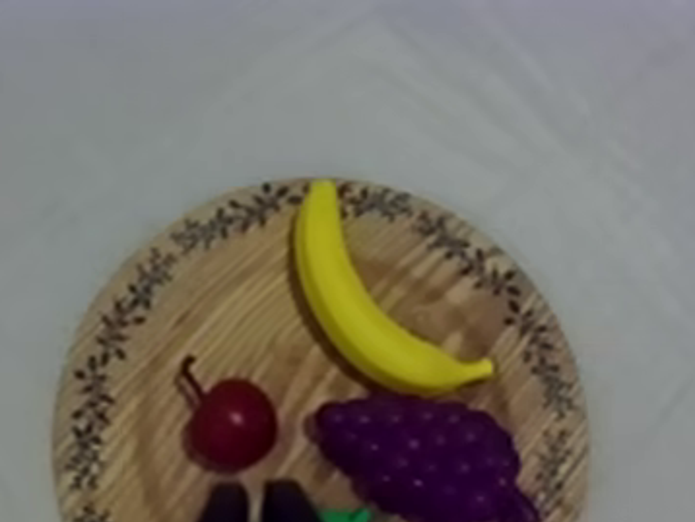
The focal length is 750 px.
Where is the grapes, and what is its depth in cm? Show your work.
Pixel: (426, 456)
Opposite edges: (319, 449), (517, 477)
Apparent span = √((517 - 319)² + (477 - 449)²) = 200 px
True span ≈ 11.6 cm
Depth = focal length × true span / apparent span = 750 × 11.6 / 200 = 43.5 cm
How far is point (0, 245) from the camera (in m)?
0.494
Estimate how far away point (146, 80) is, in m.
0.522
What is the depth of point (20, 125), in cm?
51.6
